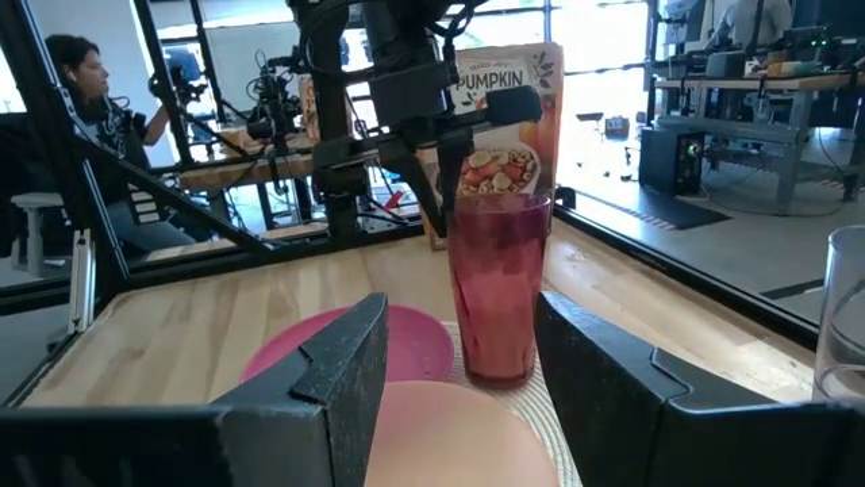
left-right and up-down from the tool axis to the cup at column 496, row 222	right by 3.6 cm, down by 4.0 cm
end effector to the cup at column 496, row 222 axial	20.7 cm
